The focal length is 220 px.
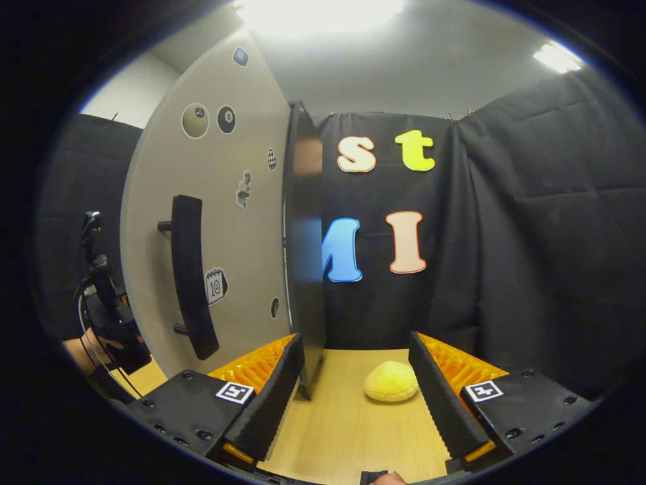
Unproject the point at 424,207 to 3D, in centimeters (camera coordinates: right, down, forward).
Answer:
(44.0, -18.0, 84.3)

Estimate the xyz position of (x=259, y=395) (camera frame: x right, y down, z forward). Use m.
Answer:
(-0.032, 0.074, 0.068)

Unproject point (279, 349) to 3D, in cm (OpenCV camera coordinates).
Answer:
(-3.1, 7.9, 12.4)

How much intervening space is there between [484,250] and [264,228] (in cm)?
81.5

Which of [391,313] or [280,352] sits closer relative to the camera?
[280,352]

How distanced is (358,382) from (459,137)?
129.4 cm

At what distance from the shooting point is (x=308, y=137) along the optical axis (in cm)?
56.4

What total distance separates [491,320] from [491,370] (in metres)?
0.843

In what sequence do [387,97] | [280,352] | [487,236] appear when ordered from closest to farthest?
[280,352] < [487,236] < [387,97]

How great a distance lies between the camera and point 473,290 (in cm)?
71.1

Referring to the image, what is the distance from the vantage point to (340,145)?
3.128 feet

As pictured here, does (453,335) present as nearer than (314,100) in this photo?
Yes

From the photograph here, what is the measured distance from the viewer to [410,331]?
0.794 meters

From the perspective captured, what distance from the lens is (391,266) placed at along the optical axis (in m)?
0.844

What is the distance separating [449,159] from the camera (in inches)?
32.81

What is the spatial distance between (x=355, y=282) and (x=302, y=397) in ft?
1.813

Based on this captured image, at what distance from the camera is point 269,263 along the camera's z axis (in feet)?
1.245

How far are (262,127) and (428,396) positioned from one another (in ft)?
1.460

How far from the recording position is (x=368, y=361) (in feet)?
2.087

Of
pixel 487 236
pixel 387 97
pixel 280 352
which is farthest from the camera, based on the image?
pixel 387 97

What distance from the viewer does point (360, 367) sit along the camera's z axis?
1.974 feet

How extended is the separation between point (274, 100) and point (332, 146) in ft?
2.145

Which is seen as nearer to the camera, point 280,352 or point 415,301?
point 280,352
